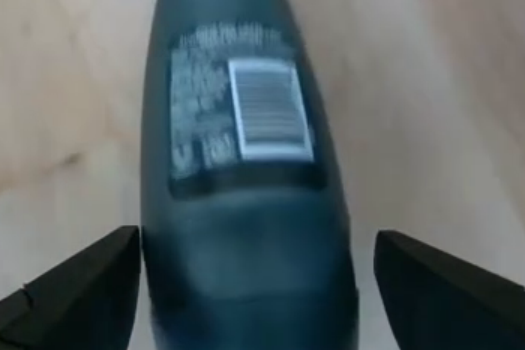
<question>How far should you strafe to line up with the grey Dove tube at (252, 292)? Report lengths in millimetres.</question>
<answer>left by 3 mm</answer>
